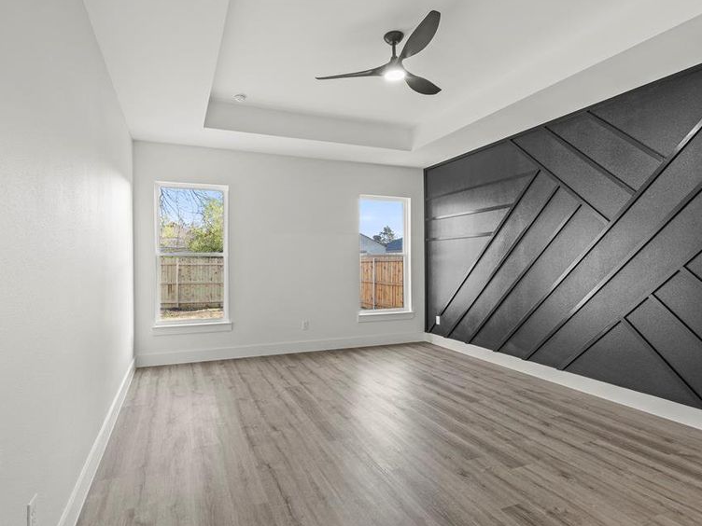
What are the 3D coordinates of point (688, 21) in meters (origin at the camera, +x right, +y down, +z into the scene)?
(2.01, -1.44, 2.48)

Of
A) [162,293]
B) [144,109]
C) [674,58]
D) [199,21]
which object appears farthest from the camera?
[162,293]

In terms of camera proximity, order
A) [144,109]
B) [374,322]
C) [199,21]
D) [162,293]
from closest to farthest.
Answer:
[199,21], [144,109], [162,293], [374,322]

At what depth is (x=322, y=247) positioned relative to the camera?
5.51 m

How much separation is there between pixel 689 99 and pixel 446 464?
126 inches

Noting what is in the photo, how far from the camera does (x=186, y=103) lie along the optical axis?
11.7 ft

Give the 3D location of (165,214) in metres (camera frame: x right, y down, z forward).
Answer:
(-2.29, -0.60, 4.78)

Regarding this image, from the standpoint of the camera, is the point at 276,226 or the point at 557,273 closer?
the point at 557,273

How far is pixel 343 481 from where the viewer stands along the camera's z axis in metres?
2.25

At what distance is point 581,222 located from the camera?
12.8ft

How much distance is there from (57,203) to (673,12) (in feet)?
11.7

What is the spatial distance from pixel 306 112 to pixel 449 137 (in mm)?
1672

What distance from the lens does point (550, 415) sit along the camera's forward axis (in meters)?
3.26

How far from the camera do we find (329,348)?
18.1 ft

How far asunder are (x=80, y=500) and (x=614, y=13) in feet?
14.5

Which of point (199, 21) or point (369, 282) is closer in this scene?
point (199, 21)

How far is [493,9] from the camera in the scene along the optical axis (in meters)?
2.81

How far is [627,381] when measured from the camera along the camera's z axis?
3478 mm

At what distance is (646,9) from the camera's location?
2.66 meters

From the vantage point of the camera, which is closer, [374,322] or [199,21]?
[199,21]

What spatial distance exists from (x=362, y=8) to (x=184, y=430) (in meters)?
3.28

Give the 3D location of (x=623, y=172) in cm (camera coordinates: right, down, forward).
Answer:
(232, -78, 354)

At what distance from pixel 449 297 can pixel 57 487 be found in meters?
4.83
